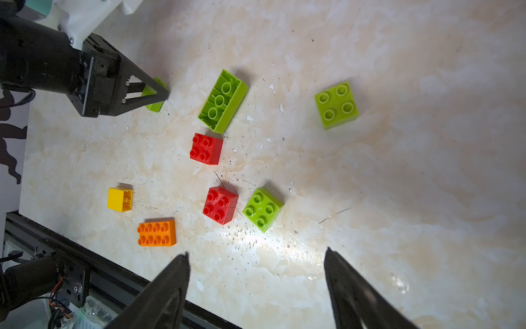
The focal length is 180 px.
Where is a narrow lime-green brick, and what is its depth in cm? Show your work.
Position in the image: (229, 90)
Edge pixels: (209, 95), (236, 110)
Span in the image = sqrt((236 - 209)**2 + (110 - 95)**2) = 31 px
Real span ~ 3.9 cm
Distance from the camera = focal length * real span / span in the image = 180 * 3.9 / 31 = 22.6 cm
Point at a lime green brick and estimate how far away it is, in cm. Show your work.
Position in the image: (262, 209)
Edge pixels: (252, 221), (272, 195)
Span in the image = sqrt((272 - 252)**2 + (221 - 195)**2) = 33 px
Real span ~ 3.4 cm
Distance from the camera = focal length * real span / span in the image = 180 * 3.4 / 33 = 18.5 cm
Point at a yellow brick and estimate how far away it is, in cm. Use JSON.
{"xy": [119, 194], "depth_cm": 29.5}
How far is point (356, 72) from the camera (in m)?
0.185
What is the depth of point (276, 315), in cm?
20.4
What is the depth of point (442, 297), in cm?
15.2
